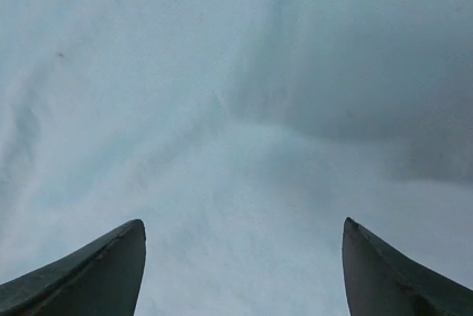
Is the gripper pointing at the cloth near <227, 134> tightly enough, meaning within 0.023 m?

Yes.

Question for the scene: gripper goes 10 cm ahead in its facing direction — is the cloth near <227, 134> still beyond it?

No.

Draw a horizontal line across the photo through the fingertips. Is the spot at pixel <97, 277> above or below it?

Below.

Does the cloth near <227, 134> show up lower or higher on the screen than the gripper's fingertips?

Higher.

